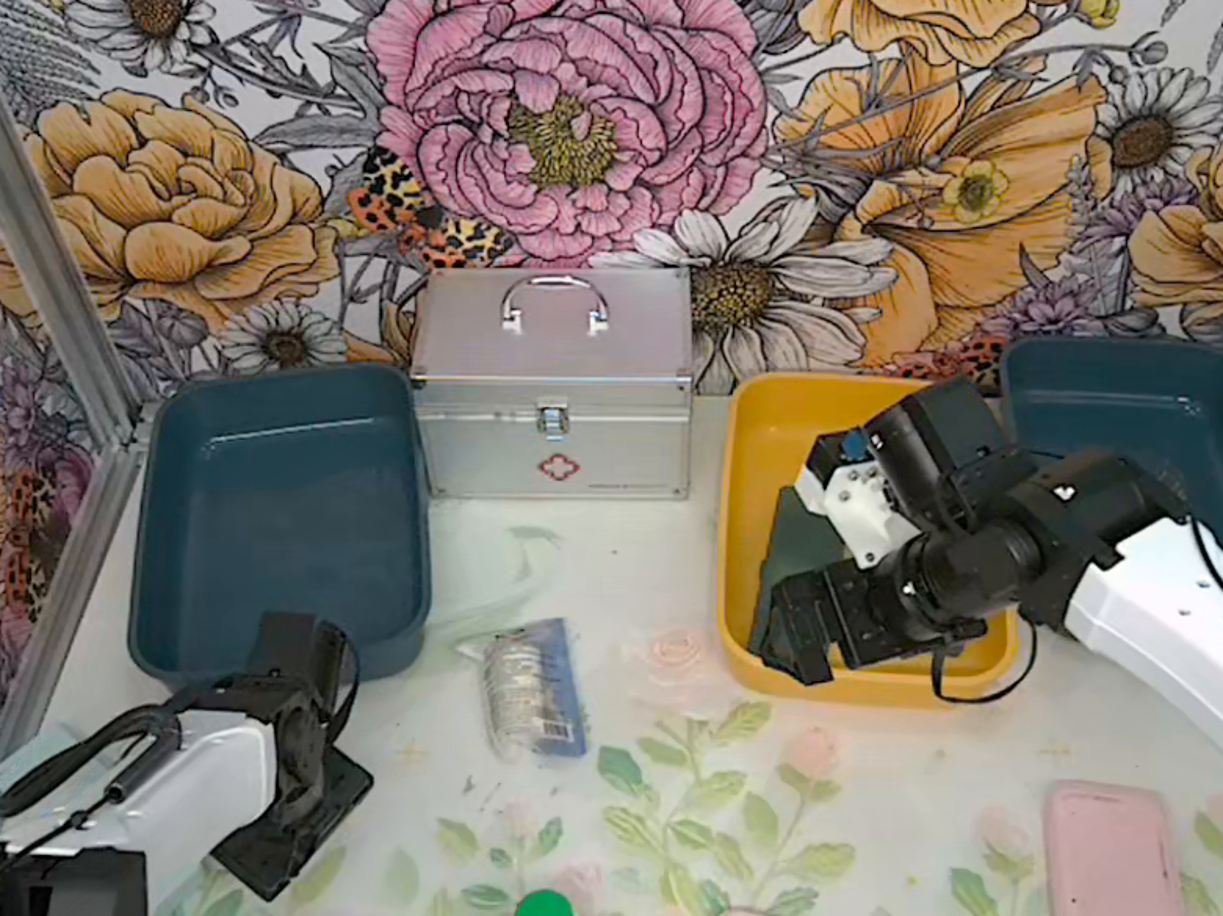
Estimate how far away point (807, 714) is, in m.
1.011
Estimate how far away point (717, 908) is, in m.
0.896
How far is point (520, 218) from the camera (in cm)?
110.6
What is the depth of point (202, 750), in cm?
60.9
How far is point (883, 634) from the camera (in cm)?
71.7
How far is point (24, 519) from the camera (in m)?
1.102
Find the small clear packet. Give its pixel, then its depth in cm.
(533, 703), 98.4 cm
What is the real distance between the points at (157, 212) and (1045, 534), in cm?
88.0
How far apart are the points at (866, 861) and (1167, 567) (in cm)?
46.5
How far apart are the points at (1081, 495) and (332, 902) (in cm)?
63.8
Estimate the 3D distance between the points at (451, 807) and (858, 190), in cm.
64.9
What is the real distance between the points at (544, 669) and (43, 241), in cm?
60.3
